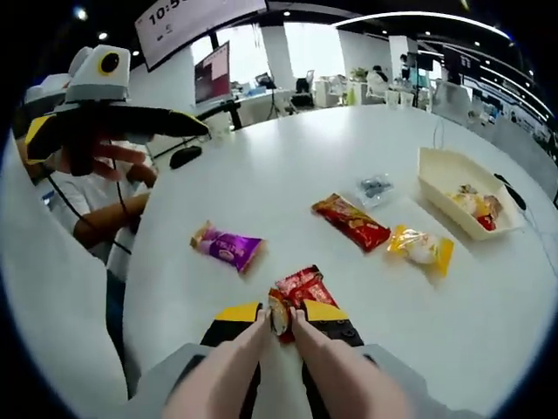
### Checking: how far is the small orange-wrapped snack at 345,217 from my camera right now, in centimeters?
~17.9 centimeters.

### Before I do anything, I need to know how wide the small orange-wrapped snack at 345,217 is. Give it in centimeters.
~2.8 centimeters.

